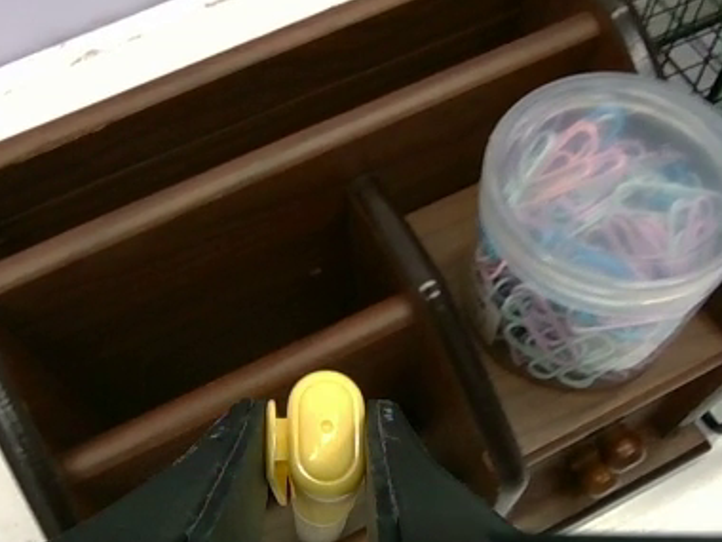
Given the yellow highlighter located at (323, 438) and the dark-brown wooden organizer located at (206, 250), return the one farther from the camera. The dark-brown wooden organizer.
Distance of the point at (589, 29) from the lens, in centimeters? About 19.9 centimeters.
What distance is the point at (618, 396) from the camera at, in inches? About 7.6 inches.
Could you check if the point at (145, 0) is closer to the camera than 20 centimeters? No.
